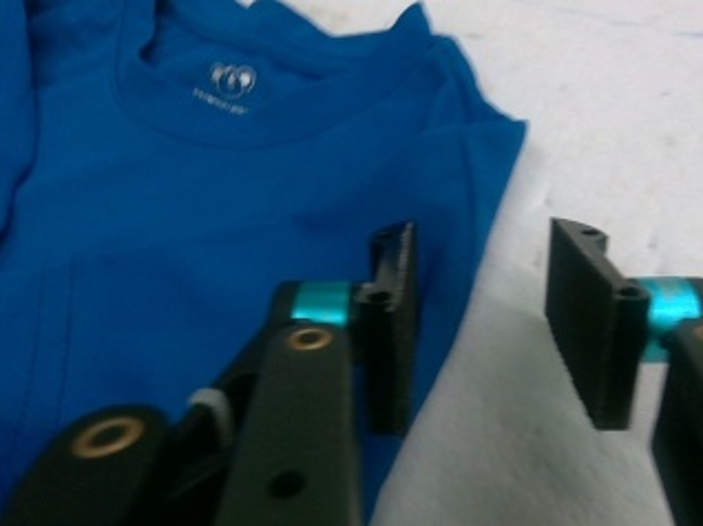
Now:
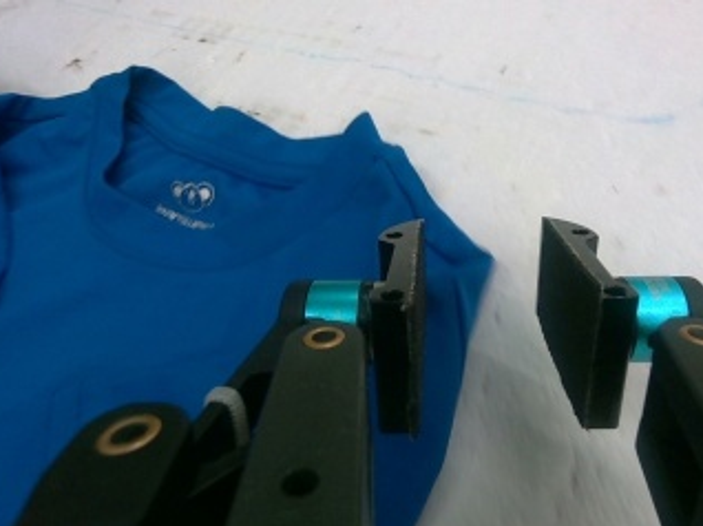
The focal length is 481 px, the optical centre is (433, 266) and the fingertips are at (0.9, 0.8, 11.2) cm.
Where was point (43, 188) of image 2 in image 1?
[73, 68]
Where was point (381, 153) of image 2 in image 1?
[436, 41]
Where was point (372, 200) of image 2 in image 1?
[422, 87]
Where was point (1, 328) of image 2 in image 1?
[30, 196]
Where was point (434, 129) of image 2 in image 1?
[483, 33]
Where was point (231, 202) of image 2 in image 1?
[273, 87]
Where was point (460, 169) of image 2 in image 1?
[510, 69]
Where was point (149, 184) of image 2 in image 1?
[189, 64]
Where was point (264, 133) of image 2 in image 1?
[305, 27]
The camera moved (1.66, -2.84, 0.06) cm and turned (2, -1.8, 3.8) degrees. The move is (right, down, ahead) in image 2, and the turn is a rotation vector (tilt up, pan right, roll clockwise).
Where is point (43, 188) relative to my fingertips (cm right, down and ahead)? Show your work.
Same point in image 1: (73, 68)
Lens distortion: small
Corrected for the turn = (73, 68) rotated by (-2, 1.8, -3.8) degrees = (89, 114)
Shift in y = 114 − 188 = -74 px
Pixels from centre = 114 − 266 = -152 px
Depth = (focal length × move down − pixels from centre × move ahead) ÷ shift = (481 × (-2.84) − (-152) × 0.06) ÷ (-74) = (-1366.04 − (-9.12)) ÷ (-74) = -1356.92 ÷ (-74) = 18.3 cm
Right of the camera ≈ -15.0 cm
Down from the camera ≈ -3.0 cm
Offset = (right, down, depth) − fingertips = (-15.0, -3.0, 18.3) − (0.9, 0.8, 11.2) = (-15.9, -3.8, 7.1) cm
Is that point where the fingertips would close? no
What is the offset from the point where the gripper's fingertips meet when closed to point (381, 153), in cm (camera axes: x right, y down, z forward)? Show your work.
Same point in image 1: (436, 41)
Lens distortion: small
Corrected for the turn = (436, 41) rotated by (-2, 1.8, -3.8) degrees = (437, 61)
Shift in y = 61 − 153 = -92 px
Pixels from centre = 61 − 266 = -205 px
Depth = (focal length × move down − pixels from centre × move ahead) ÷ shift = (481 × (-2.84) − (-205) × 0.06) ÷ (-92) = (-1366.04 − (-12.3)) ÷ (-92) = -1353.74 ÷ (-92) = 14.7 cm
Right of the camera = (x − centre x) × depth ÷ focal length = (381 − 433) × 14.7 ÷ 481 = -1.6 cm
Down from the camera = (y − centre y) × depth ÷ focal length = (153 − 266) × 14.7 ÷ 481 = -3.5 cm
Offset = (right, down, depth) − fingertips = (-1.6, -3.5, 14.7) − (0.9, 0.8, 11.2) = (-2.5, -4.3, 3.5) cm
Is that point where the fingertips would close? no
